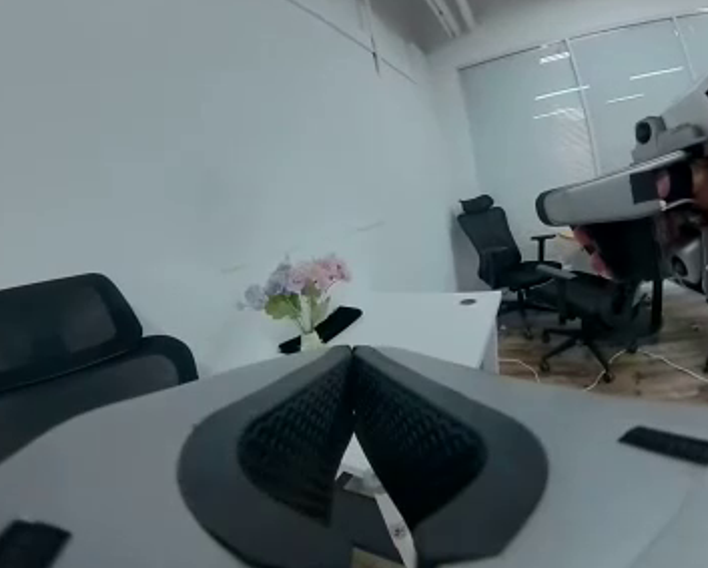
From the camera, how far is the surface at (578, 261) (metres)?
2.282 m, roughly.
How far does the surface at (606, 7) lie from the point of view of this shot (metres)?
1.440 m or so.
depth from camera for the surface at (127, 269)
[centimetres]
It's roughly 60.0 cm from the lens.
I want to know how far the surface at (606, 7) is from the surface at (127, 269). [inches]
My estimate is 144.4 in.
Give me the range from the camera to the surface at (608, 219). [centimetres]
Roughly 15.3 cm.
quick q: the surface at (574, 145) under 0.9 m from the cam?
no
